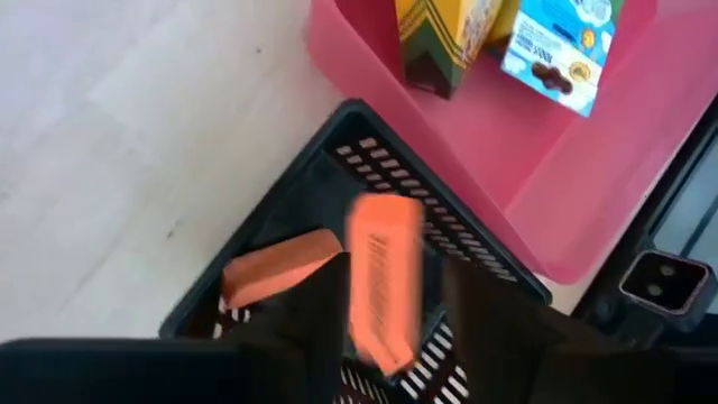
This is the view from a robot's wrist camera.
Operator: How far from the tips of my gripper is the yellow-green crayon box seen at (x=444, y=26)?
A. 9 cm B. 17 cm
Robot: A.
Operator: What is the two-direction offset between the gripper axis and the orange rectangular eraser printed TICONDEROGA seen at (x=263, y=273)?
A. left: 6 cm / up: 3 cm B. right: 6 cm / down: 3 cm C. left: 6 cm / down: 3 cm D. right: 6 cm / up: 3 cm
Robot: C.
